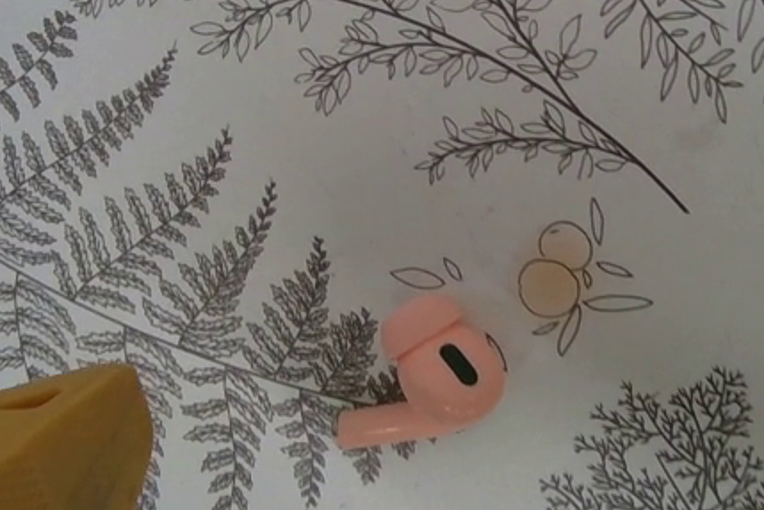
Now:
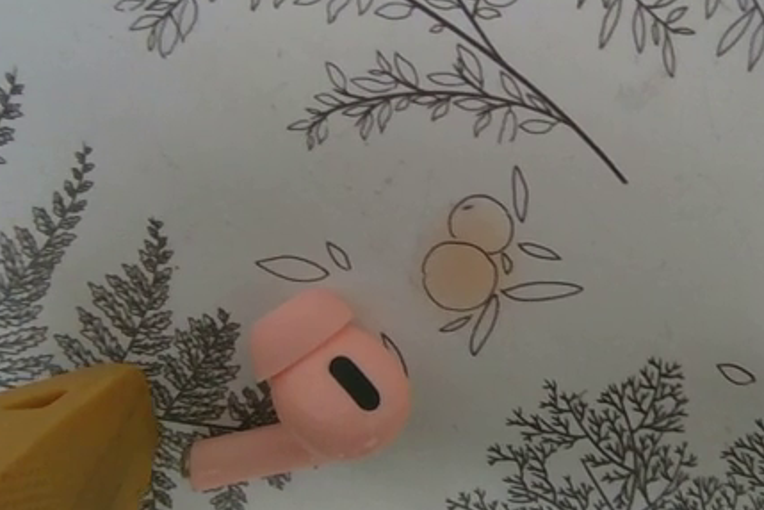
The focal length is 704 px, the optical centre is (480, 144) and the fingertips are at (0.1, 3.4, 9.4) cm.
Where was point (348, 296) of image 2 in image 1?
[459, 301]
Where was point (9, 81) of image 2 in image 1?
[224, 134]
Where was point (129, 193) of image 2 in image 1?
[300, 217]
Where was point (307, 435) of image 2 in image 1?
[422, 407]
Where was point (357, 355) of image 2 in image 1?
[462, 344]
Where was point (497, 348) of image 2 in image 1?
[581, 350]
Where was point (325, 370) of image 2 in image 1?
[436, 353]
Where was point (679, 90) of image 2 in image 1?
[731, 133]
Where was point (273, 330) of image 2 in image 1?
[398, 322]
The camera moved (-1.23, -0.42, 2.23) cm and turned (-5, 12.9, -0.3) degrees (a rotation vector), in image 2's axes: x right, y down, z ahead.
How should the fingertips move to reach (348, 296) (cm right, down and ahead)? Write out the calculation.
Match in image 1: (459, 301)
Lens distortion: small
Without the rotation = (459, 301) rotated by (5, -12.9, 0.3) degrees = (297, 241)
Disparity in y = 241 − 296 = -55 px
Pixels from centre = 241 − 144 = 97 px
Depth = (focal length × move down − pixels from centre × move ahead) / disparity = (704 × (-0.42) − 97 × 2.23) / (-55) = (-295.68 − 216.31) / (-55) = -511.99 / (-55) = 9.3 cm
Right of the camera = (x − centre x) × depth / focal length = (348 − 480) × 9.3 / 704 = -1.7 cm
Down from the camera = (y − centre y) × depth / focal length = (296 − 144) × 9.3 / 704 = 2.0 cm
From the fingertips = (right, down, depth) − fingertips = (-1.7, 2.0, 9.3) − (0.1, 3.4, 9.4) = (-1.8, -1.4, -0.1) cm
If I closed now, would that point be between the fingertips? maybe
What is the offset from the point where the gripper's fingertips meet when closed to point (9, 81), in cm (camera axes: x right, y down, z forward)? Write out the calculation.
Match in image 1: (224, 134)
Lens distortion: small, but there's too little parallax to triangulate reliably
Depth ≈ 8.9 cm
Right of the camera = (x − centre x) × depth / focal length = (9 − 480) × 8.9 / 704 = -6.0 cm
Down from the camera = (y − centre y) × depth / focal length = (81 − 144) × 8.9 / 704 = -0.8 cm
From the fingertips = (right, down, depth) − fingertips = (-6.0, -0.8, 8.9) − (0.1, 3.4, 9.4) = (-6.1, -4.2, -0.5) cm
If I closed now, would that point be between the fingertips? no
